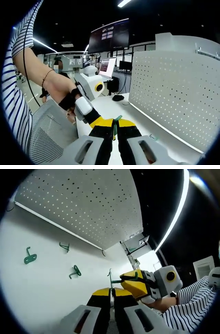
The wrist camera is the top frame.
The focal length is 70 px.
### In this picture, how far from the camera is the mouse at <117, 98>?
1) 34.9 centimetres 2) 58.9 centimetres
2

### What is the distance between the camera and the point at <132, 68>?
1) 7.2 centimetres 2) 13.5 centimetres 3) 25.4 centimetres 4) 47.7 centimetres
4

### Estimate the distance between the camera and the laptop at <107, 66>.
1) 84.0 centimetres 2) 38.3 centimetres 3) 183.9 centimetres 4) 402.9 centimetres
1

